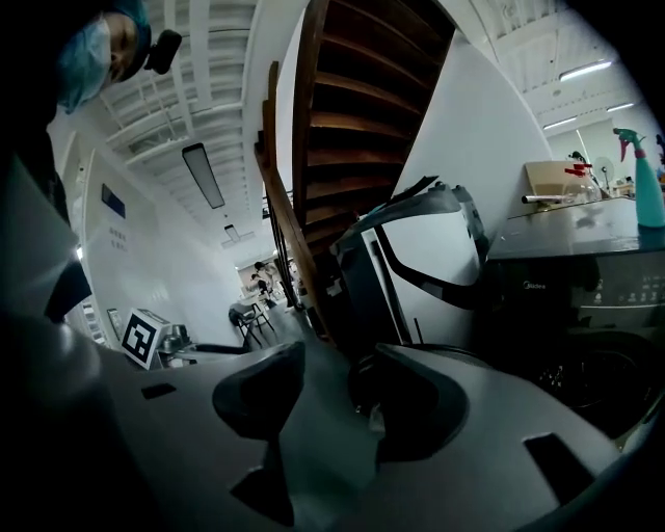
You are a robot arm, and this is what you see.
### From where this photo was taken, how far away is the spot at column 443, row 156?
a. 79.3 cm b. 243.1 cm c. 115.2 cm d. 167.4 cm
c. 115.2 cm

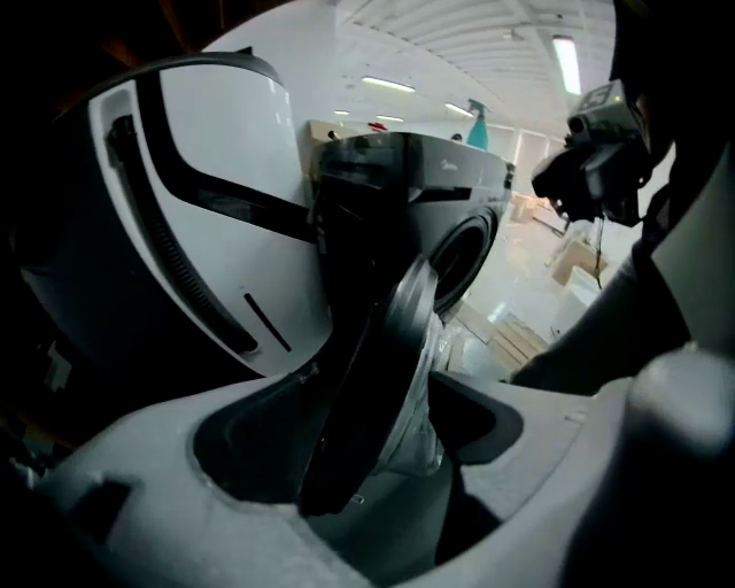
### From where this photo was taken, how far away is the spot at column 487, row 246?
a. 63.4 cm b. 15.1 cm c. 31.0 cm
a. 63.4 cm

